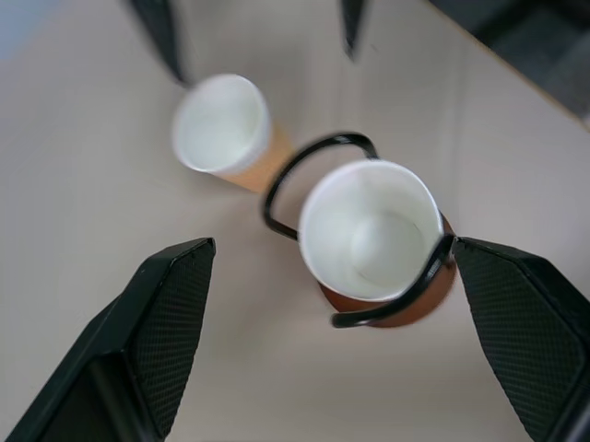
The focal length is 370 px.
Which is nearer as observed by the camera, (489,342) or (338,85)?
(489,342)

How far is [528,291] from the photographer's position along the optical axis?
0.070 metres

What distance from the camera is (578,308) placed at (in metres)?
0.063

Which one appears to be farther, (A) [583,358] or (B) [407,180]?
(B) [407,180]

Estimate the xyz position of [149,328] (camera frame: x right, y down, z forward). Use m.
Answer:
(-0.026, 0.019, 0.063)

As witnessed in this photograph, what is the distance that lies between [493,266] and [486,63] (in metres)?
0.250

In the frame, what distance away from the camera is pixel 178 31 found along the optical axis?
15.0 centimetres

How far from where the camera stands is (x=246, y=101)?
0.241 metres

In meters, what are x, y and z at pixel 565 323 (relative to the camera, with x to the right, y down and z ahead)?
(0.046, 0.017, 0.061)

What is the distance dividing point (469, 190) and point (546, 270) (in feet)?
0.666

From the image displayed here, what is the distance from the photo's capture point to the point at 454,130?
27.0cm

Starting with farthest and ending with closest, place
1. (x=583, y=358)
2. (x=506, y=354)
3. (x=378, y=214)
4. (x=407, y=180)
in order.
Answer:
(x=378, y=214) > (x=407, y=180) > (x=506, y=354) > (x=583, y=358)

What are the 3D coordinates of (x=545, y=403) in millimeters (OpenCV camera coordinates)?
(46, 33, 66)

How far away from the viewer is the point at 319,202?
0.673ft

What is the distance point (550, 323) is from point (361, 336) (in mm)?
211

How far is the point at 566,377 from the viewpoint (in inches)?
2.41

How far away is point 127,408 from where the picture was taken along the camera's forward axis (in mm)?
60

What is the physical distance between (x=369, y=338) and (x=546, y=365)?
20.6 centimetres

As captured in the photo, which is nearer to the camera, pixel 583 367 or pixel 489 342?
pixel 583 367

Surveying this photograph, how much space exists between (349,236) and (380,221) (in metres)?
0.024

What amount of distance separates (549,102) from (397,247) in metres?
0.149

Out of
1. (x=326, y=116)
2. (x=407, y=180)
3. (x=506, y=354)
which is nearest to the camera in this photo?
(x=506, y=354)

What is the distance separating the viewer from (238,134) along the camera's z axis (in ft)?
0.813
